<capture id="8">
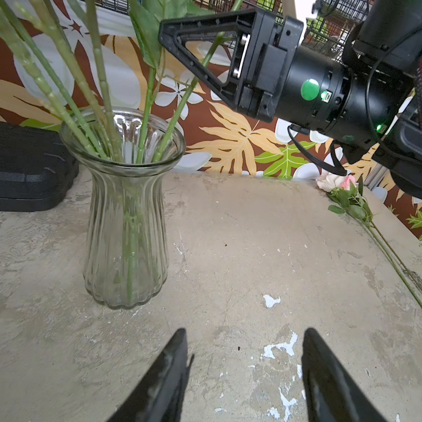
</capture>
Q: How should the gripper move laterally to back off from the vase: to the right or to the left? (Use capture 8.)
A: right
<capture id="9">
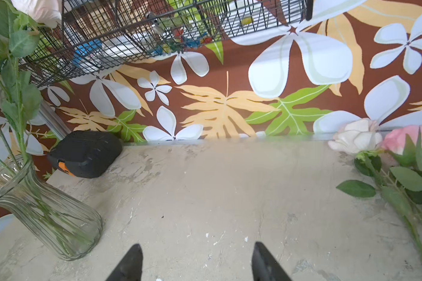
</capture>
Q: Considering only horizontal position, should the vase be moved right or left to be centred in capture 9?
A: right
